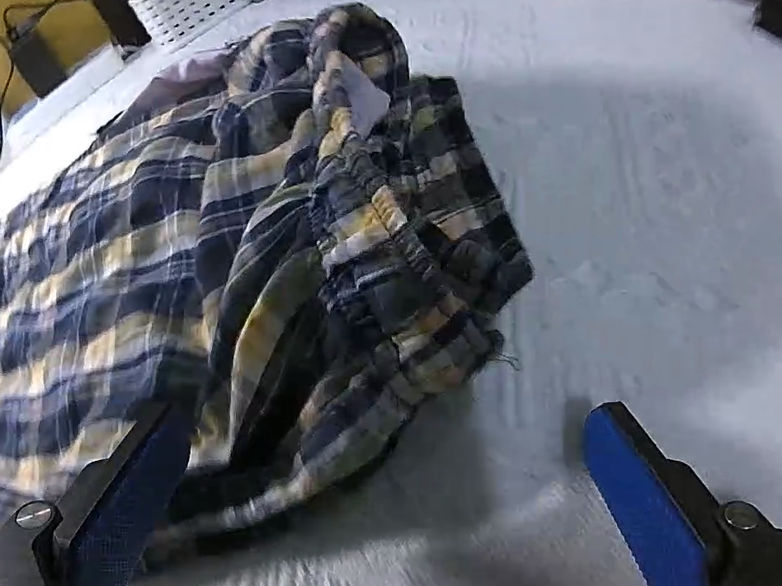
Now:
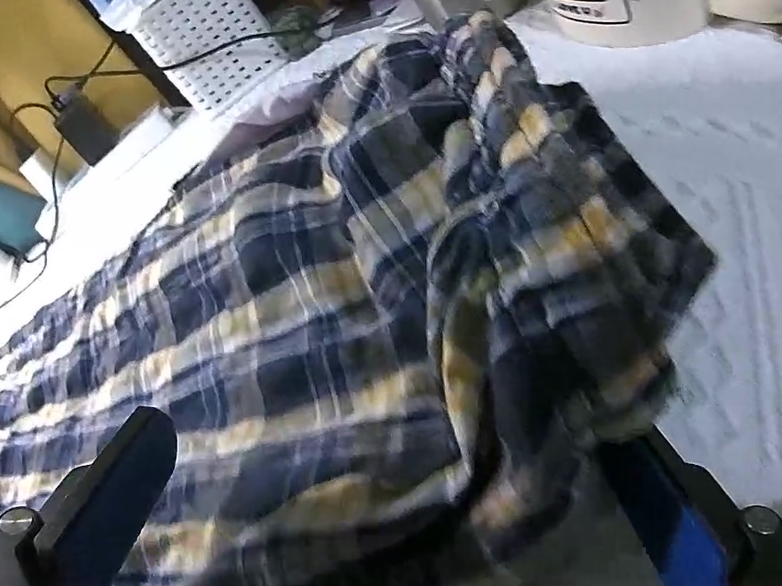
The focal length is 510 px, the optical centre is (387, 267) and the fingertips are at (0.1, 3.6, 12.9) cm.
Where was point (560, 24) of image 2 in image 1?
out of view
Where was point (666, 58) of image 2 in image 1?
[603, 9]
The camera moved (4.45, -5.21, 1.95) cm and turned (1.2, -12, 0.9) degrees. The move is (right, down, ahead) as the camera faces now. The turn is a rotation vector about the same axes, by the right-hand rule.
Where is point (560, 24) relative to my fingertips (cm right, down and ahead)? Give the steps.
In image 1: out of view, so can't triangulate
Depth: about 22.8 cm
Right of the camera: about 8.8 cm
Down from the camera: about -12.4 cm
Offset = (right, down, depth) - fingertips = (8.8, -12.4, 22.8) - (0.1, 3.6, 12.9) = (8.7, -16.0, 9.9) cm
Would closing now pinch that exact spot? no
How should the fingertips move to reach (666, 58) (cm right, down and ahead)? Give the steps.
In image 1: (603, 9)
Lens distortion: too large to triangulate
Depth: about 18.4 cm
Right of the camera: about 12.1 cm
Down from the camera: about -9.1 cm
Offset = (right, down, depth) - fingertips = (12.1, -9.1, 18.4) - (0.1, 3.6, 12.9) = (12.0, -12.7, 5.5) cm
Would closing now pinch that exact spot? no
